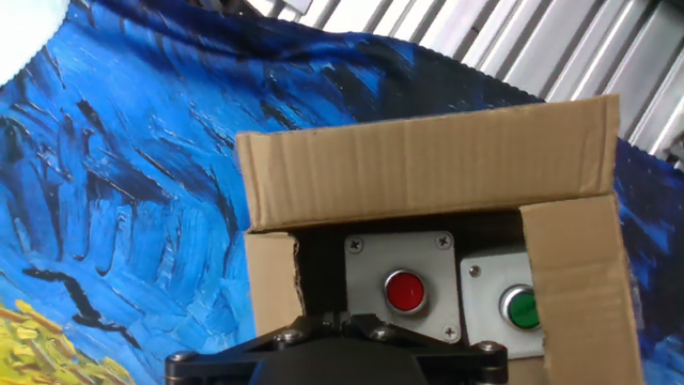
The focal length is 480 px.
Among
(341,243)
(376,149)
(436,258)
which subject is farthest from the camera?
(341,243)

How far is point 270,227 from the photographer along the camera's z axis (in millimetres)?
275

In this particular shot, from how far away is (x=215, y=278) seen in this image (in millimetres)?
417

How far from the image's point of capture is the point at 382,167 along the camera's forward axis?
0.846ft

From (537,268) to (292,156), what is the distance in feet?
0.47

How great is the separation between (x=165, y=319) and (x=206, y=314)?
3.6cm

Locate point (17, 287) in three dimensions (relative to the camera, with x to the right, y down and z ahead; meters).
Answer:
(-0.284, 0.085, 0.420)

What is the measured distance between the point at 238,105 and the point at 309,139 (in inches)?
7.83

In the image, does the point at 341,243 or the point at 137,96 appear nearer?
the point at 341,243

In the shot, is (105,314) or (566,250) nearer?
(566,250)

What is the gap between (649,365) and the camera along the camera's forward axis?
40.0cm

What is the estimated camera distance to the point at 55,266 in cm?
42.2

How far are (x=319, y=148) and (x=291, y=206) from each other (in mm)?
39

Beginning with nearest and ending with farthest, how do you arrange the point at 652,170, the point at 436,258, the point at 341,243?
1. the point at 436,258
2. the point at 341,243
3. the point at 652,170

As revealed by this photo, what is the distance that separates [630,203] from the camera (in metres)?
0.41

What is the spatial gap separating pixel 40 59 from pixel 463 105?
37.7 cm

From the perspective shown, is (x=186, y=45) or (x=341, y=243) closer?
(x=341, y=243)

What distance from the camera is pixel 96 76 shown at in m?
0.43

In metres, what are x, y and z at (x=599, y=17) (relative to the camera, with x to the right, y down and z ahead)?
(0.221, -0.149, 0.424)

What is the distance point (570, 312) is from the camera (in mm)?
259

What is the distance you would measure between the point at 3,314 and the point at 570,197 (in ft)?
1.50

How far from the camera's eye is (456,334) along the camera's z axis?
1.054 feet

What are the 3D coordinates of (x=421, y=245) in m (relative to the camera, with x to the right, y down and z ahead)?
(0.051, 0.038, 0.325)
